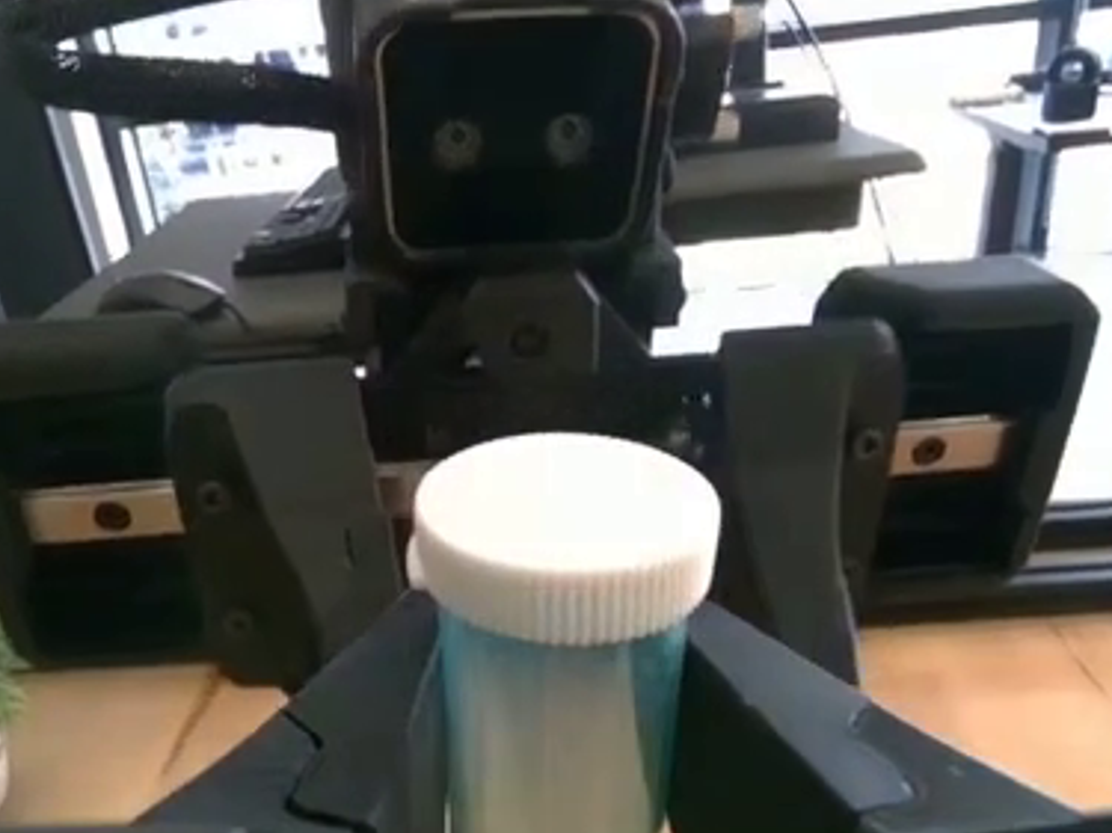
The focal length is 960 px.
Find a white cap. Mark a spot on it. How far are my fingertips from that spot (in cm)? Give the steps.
Where the fingertips would meet: pixel (557, 624), depth ≈ 10.9 cm
White cap: pixel (567, 520), depth ≈ 8.6 cm
Ahead = object depth - fingertip depth = 8.6 - 10.9 = -2.3 cm
Right of the fingertips ≈ -0.1 cm
Down from the fingertips ≈ -1.3 cm
Straight-line distance = √(ahead² + right² + down²) = √((-2.3)² + (-0.1)² + (-1.3)²) = 2.6 cm
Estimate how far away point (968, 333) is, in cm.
15.3
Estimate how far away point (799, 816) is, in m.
0.065
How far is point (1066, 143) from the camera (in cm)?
186.3
